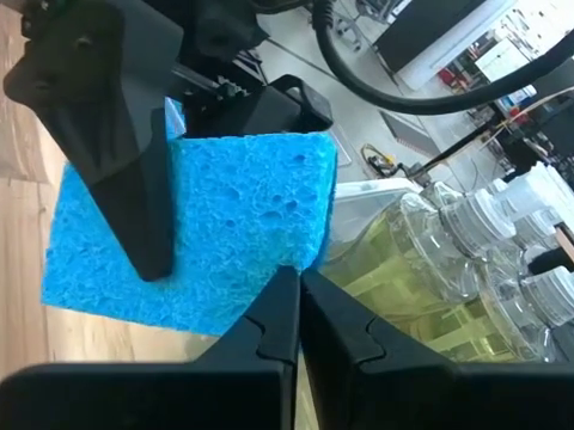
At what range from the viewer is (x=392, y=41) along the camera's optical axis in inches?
200.05

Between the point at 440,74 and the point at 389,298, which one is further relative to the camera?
the point at 440,74

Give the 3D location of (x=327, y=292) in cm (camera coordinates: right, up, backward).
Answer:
(0.9, -1.7, -8.9)

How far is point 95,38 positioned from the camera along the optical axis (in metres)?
0.12

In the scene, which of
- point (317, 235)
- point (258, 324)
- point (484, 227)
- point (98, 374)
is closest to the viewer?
point (98, 374)

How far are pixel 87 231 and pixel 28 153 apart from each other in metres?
0.20

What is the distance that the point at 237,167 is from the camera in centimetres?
12.2

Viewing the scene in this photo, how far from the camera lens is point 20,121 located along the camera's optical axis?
0.30 metres

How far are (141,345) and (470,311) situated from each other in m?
0.21

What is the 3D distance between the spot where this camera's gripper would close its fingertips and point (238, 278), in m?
0.02

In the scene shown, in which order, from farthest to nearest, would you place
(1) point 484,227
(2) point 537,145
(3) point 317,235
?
(2) point 537,145
(1) point 484,227
(3) point 317,235

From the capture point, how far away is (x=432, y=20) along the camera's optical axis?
185.60 inches

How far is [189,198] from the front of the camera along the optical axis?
0.13 metres

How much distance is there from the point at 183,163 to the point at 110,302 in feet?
0.18

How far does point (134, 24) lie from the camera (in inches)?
4.57

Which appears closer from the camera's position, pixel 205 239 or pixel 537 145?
pixel 205 239

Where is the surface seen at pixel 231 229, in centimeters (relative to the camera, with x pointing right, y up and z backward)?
(-1.7, -0.5, -12.1)

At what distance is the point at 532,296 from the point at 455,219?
75mm

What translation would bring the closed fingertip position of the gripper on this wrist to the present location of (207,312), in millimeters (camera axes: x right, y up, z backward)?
(-28, -12, -13)

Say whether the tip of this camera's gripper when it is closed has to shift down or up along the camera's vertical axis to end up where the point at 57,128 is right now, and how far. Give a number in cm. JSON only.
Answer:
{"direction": "up", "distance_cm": 4.8}

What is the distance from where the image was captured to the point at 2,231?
242 mm

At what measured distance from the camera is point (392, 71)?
5.16m

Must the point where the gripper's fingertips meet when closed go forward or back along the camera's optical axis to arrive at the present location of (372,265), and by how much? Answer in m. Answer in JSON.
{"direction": "forward", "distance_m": 0.111}

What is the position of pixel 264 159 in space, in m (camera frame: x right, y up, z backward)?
(-0.007, 0.017, -0.120)

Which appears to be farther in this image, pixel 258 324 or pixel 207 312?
pixel 207 312

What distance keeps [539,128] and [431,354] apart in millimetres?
3709

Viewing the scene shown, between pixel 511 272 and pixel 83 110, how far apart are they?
22.6cm
